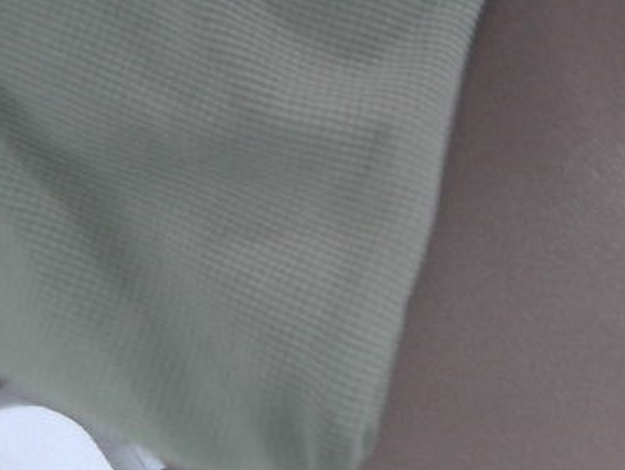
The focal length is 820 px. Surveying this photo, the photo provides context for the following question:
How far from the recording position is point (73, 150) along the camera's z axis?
0.677 feet

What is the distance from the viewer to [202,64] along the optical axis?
198 millimetres

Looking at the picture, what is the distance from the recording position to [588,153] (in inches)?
8.57

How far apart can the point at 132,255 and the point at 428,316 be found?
85 mm

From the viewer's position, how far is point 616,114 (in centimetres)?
21.3

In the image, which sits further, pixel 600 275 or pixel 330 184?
pixel 600 275

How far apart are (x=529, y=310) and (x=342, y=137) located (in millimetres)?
78

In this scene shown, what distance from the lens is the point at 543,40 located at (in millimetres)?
204

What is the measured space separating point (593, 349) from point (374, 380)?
0.069 metres

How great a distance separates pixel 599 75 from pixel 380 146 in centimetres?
5.8

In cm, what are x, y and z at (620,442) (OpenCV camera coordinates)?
(9.3, 6.3, 25.4)

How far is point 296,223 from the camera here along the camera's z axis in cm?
21.2

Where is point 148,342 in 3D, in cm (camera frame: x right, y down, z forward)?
(-4.4, 2.9, 22.0)

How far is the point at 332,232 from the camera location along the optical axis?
0.694ft

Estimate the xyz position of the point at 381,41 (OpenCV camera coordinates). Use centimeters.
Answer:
(1.7, -4.8, 20.1)

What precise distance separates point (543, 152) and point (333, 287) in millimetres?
66

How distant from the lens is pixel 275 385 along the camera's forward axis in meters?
0.222

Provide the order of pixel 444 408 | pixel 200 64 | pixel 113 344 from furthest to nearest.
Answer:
pixel 444 408 → pixel 113 344 → pixel 200 64

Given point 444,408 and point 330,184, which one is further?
point 444,408

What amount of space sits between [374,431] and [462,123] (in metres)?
0.089

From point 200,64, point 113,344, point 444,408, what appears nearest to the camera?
point 200,64

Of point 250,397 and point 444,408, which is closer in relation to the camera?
point 250,397

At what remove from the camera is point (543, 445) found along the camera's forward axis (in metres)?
0.255
